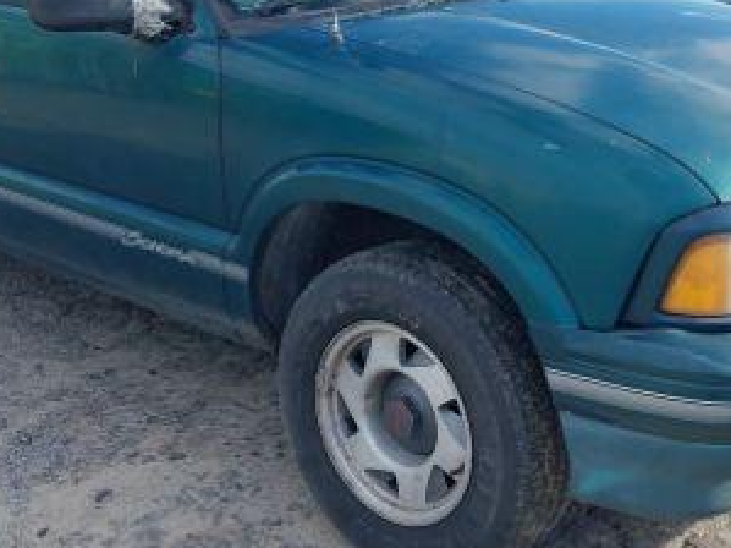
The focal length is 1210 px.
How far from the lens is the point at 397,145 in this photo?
2.67m

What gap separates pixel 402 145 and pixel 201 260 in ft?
2.76

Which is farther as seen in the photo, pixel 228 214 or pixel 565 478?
pixel 228 214

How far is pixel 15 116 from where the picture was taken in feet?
12.3

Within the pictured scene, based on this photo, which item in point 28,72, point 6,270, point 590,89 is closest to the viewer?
point 590,89

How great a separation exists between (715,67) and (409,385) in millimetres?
1019

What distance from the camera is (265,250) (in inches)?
123

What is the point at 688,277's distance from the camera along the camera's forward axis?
2.32 meters

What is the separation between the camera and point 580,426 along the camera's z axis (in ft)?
8.07

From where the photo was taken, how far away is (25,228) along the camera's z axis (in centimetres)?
389

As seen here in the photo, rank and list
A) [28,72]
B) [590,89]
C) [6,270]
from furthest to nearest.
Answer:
1. [6,270]
2. [28,72]
3. [590,89]

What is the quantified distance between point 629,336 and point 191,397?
1.90m

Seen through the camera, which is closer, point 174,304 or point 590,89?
point 590,89

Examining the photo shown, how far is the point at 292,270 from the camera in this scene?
3131mm

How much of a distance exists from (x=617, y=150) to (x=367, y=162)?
0.61m

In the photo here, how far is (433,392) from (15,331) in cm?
223

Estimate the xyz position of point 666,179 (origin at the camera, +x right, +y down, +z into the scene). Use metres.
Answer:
(0.58, -0.18, 2.32)

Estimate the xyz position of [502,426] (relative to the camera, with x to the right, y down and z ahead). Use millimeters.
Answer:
(288, 320, 2553)

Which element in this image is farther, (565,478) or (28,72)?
(28,72)

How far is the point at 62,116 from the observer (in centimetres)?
355

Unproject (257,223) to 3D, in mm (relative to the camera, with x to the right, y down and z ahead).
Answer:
(-270, -127, 3055)

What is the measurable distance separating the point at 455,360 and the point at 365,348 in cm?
38

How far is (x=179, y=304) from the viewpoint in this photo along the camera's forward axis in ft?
11.3
